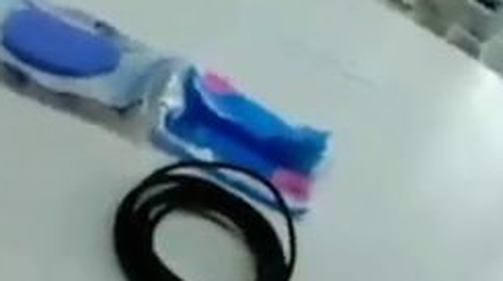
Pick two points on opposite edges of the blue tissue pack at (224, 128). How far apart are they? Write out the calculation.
Real size ~ 13.0 cm
Endpoints: (163, 98), (316, 173)
Size in pixels = sqrt((316 - 163)**2 + (173 - 98)**2) = 170 px
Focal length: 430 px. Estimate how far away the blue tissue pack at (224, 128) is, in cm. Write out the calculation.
Distance from the camera = focal length * real size / size in pixels = 430 * 13.0 / 170 = 32.9 cm
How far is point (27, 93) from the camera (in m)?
0.303
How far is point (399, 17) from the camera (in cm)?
97.6
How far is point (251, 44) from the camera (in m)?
0.509
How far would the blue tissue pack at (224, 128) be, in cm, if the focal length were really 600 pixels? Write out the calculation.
Distance from the camera = focal length * real size / size in pixels = 600 * 13.0 / 170 = 45.9 cm
